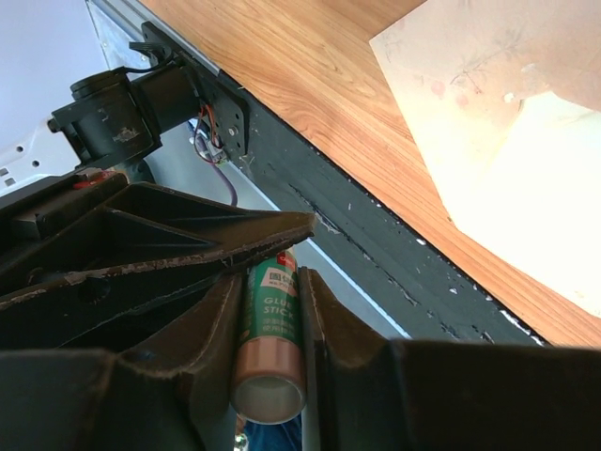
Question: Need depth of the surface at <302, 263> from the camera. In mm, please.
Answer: 496

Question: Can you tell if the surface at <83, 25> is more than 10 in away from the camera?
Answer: yes

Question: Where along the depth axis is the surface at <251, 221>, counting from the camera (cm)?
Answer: 16.3

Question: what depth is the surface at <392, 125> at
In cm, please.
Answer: 26.7

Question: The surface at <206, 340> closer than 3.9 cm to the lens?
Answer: no

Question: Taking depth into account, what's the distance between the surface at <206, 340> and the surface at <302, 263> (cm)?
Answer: 42.1

